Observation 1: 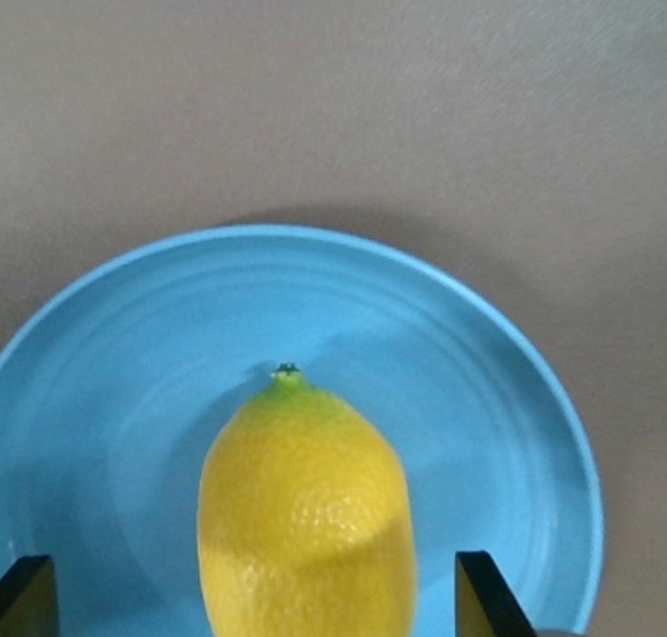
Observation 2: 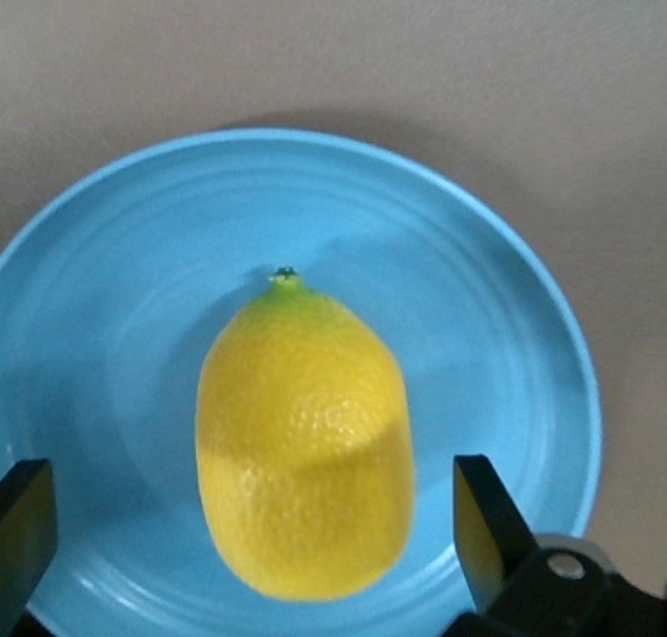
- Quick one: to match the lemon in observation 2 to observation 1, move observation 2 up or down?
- down
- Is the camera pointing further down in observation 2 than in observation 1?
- yes
